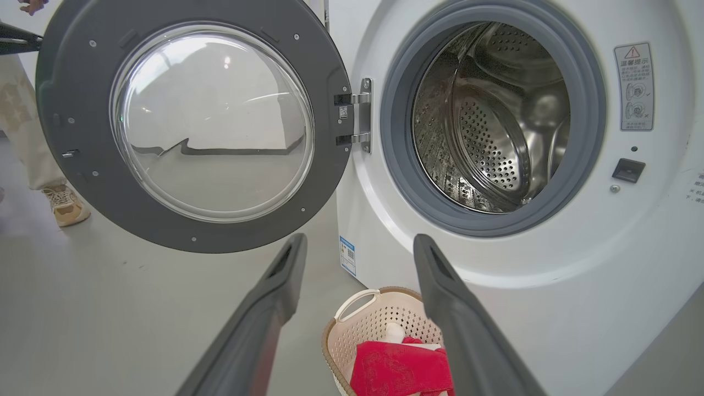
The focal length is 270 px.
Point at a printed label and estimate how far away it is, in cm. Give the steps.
Location: (634, 61)
Endpoints: (632, 44), (639, 130)
Span in pixels = √((639 − 632)² + (130 − 44)²) = 86 px
Actual span ≈ 8.1 cm
Distance = focal length × actual span ÷ span in pixels = 270 × 8.1 ÷ 86 = 25.4 cm
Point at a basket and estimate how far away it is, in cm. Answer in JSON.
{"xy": [394, 306], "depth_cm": 56.2}
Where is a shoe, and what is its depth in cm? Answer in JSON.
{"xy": [72, 212], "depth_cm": 107.8}
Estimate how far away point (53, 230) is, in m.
1.067
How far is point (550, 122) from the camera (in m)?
0.562
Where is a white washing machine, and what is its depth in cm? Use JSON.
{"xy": [495, 117], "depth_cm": 65.0}
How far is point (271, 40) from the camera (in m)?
0.402
